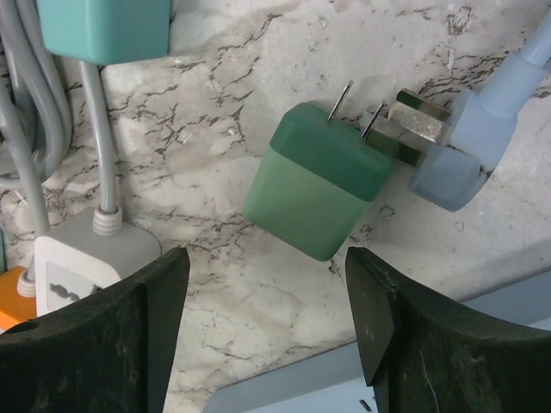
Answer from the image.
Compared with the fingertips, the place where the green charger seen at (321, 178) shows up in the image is higher.
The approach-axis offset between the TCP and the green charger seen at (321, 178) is 7mm.
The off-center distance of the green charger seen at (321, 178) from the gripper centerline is 19mm right.
